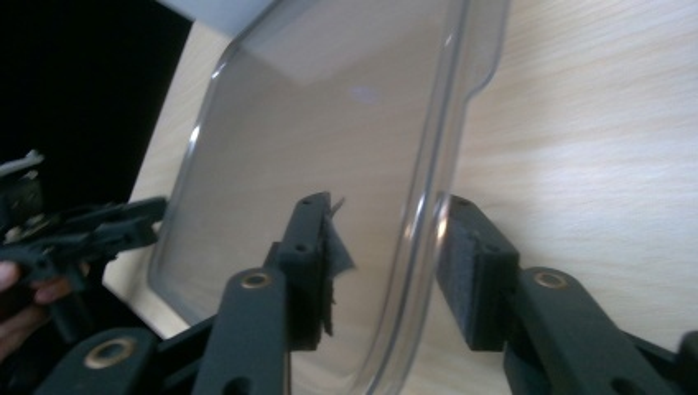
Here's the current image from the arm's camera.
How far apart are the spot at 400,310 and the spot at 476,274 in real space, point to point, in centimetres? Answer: They're about 6.2 centimetres apart.
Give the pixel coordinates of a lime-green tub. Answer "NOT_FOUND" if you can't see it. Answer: NOT_FOUND
